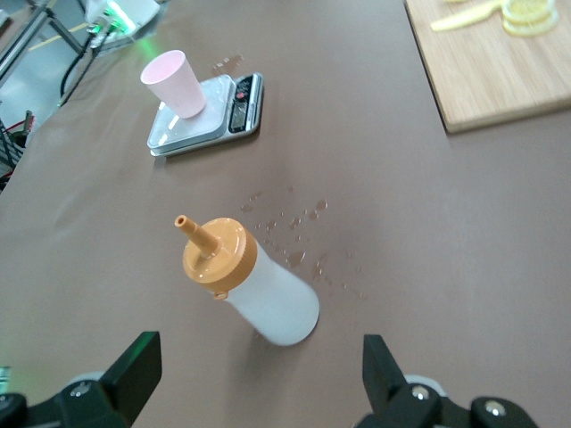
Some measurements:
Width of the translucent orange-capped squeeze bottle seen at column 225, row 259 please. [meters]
0.047 m
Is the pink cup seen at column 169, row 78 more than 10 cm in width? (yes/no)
no
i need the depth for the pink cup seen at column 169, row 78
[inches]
19.6 in
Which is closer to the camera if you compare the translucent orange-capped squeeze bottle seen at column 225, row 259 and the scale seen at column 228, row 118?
the translucent orange-capped squeeze bottle
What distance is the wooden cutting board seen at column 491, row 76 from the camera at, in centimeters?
43.2 cm
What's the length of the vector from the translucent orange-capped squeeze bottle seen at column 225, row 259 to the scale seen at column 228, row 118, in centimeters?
37.7 cm
